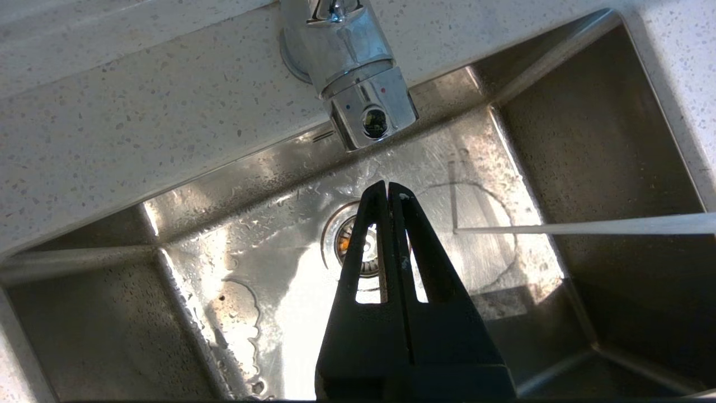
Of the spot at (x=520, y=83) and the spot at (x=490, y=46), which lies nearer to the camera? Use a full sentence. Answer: From the camera's viewpoint, the closer of the spot at (x=520, y=83) and the spot at (x=490, y=46) is the spot at (x=490, y=46).
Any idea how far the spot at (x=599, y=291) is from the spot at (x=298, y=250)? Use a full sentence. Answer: The vector from the spot at (x=599, y=291) to the spot at (x=298, y=250) has a length of 34.5 centimetres.
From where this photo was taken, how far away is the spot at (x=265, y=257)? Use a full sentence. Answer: The spot at (x=265, y=257) is at a depth of 39.0 centimetres.
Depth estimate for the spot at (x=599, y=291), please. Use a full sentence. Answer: From the look of it, the spot at (x=599, y=291) is 41.6 centimetres from the camera.
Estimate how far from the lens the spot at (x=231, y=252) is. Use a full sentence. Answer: The spot at (x=231, y=252) appears at a camera distance of 38.6 centimetres.
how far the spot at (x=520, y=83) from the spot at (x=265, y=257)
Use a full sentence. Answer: Measured point to point, the spot at (x=520, y=83) and the spot at (x=265, y=257) are 32.0 centimetres apart.
